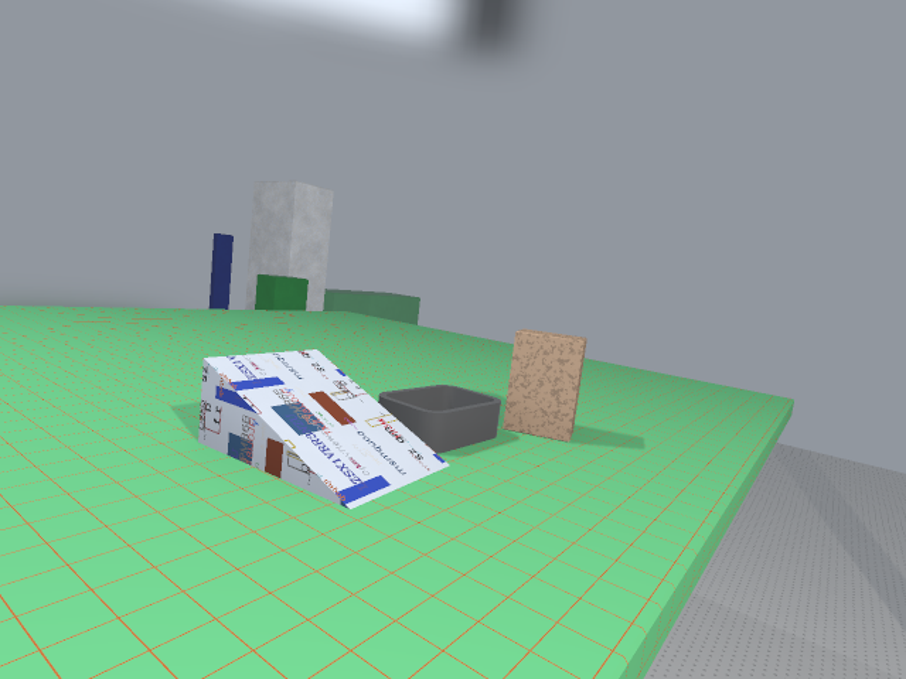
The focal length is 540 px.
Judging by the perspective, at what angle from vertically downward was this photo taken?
83 degrees.
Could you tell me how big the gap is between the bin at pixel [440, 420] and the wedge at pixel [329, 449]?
0.5 centimetres.
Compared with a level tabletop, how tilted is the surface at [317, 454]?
23 degrees.
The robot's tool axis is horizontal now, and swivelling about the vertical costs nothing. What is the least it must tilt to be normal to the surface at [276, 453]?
0 degrees.
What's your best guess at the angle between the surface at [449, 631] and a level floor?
0 degrees.
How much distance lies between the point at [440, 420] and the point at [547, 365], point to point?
12.6 centimetres.
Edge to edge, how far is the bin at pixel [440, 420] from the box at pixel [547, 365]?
1.7 centimetres.
